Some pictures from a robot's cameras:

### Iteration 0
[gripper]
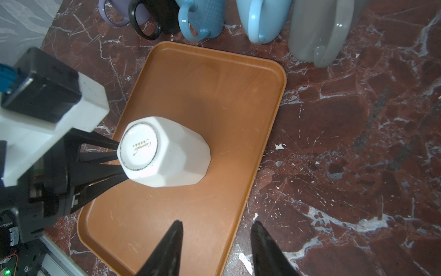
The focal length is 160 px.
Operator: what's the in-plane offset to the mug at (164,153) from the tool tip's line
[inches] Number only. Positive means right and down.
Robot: -1.8, -0.4
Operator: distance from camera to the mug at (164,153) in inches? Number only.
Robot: 5.9

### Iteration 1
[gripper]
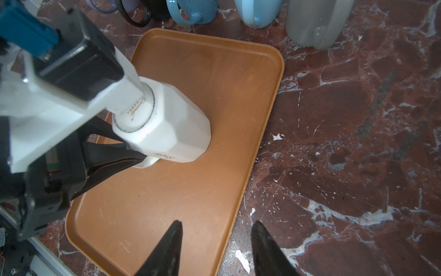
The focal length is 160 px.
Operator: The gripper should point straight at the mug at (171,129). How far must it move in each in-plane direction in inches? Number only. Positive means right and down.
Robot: -1.6, -1.1

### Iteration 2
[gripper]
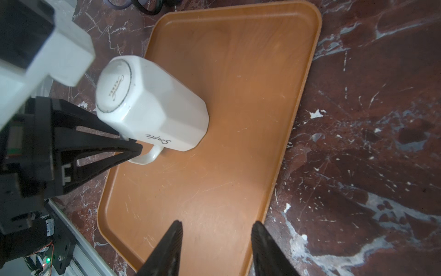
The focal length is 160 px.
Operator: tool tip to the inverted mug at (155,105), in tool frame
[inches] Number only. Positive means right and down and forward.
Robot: -2.0, -2.0, +3.0

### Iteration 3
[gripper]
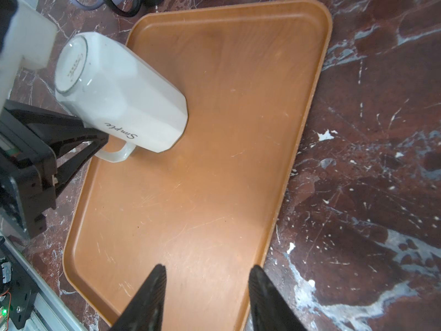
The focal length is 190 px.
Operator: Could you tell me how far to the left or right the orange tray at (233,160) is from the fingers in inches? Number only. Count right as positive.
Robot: +1.3
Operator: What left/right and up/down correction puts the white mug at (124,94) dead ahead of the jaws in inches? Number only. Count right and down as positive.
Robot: -2.7, -2.6
